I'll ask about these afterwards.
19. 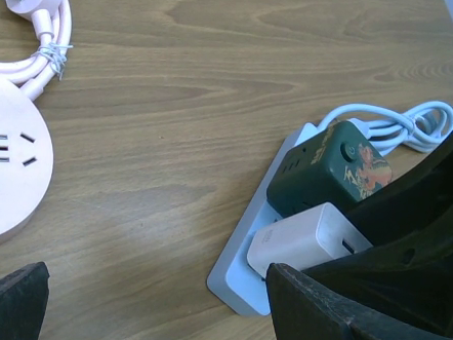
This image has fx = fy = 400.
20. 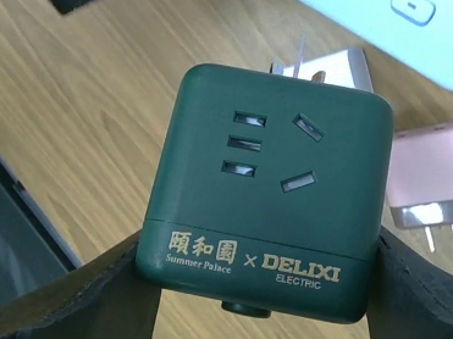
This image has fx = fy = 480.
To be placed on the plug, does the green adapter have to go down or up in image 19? Down.
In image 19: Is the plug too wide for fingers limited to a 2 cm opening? Yes.
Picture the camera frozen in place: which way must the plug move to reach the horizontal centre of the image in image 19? Left.
